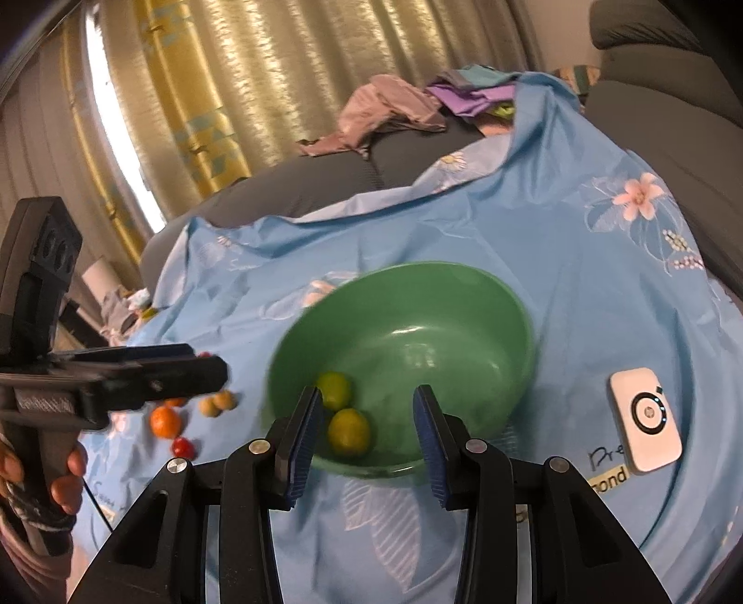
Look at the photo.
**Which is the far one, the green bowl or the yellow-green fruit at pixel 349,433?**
the green bowl

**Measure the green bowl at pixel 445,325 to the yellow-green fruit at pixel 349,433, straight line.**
0.140 metres

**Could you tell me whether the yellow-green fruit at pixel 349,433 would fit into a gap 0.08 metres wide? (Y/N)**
Y

